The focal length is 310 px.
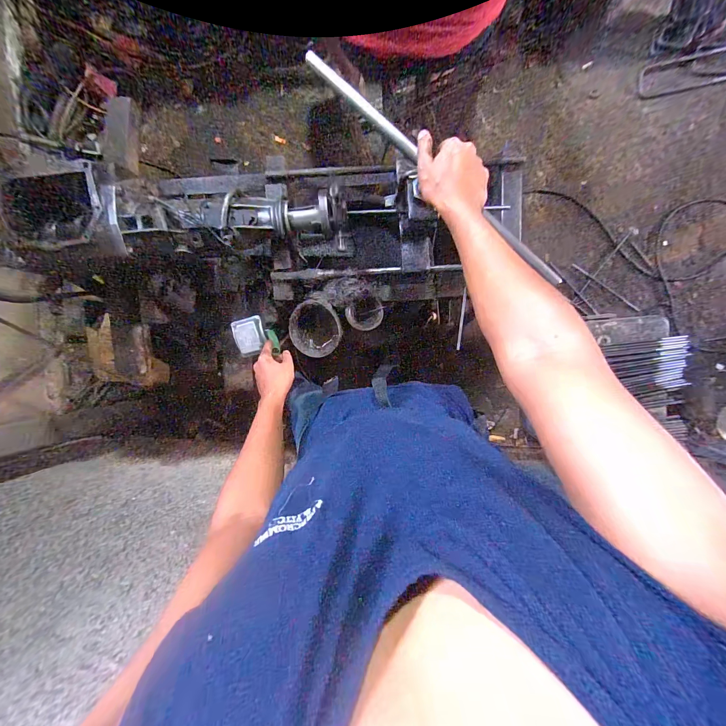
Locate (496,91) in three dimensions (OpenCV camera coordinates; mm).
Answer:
(530, -1079, 1239)

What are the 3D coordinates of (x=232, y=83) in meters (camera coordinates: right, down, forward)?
(-0.526, -1.121, 1.252)

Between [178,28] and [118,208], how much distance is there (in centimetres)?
123.9

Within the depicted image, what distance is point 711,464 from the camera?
1.145 metres

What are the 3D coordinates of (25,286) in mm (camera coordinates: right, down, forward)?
(-721, -163, 666)

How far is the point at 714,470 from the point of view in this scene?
1.141 metres

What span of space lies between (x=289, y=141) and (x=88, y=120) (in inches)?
32.39

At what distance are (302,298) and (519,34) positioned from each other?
1372mm

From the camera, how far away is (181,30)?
120.4 cm

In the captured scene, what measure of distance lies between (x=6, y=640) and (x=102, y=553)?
20.2 cm

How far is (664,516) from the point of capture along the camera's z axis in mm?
192

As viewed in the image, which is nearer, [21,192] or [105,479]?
[21,192]

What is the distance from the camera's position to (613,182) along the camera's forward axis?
4.265 ft

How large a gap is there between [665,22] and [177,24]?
1.888 m

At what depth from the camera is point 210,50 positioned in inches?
48.11

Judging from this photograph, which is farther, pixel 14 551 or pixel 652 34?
pixel 652 34

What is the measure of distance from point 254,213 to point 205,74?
3.835ft

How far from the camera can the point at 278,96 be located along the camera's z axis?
4.165ft

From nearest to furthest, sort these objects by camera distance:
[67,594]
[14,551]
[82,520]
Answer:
1. [67,594]
2. [14,551]
3. [82,520]

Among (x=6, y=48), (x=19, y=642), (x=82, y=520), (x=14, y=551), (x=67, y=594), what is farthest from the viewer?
(x=6, y=48)

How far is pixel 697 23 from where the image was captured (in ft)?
3.884

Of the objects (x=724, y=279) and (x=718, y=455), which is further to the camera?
(x=724, y=279)

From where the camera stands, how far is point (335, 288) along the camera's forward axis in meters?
0.670
